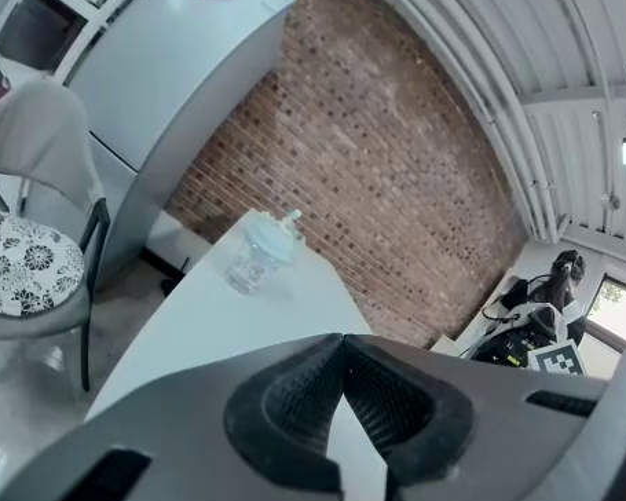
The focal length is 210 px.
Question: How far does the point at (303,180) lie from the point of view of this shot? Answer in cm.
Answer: around 130.6 cm

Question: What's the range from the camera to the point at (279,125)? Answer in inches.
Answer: around 45.6 in

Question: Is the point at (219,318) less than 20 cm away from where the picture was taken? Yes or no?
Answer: no

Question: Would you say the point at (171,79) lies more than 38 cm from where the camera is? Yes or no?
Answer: yes

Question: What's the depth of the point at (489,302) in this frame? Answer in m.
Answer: around 2.027 m

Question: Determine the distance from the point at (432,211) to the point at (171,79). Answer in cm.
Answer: around 186.5 cm

